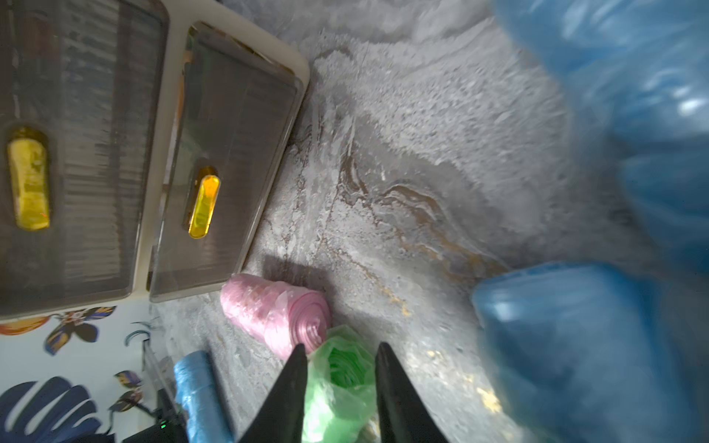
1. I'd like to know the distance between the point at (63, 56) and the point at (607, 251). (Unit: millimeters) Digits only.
214
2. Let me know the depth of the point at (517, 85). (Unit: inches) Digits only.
3.8
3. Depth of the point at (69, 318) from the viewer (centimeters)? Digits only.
52.0
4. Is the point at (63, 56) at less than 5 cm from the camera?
no
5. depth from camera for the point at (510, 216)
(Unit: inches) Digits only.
3.8
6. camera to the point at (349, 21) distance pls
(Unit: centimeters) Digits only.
15.6
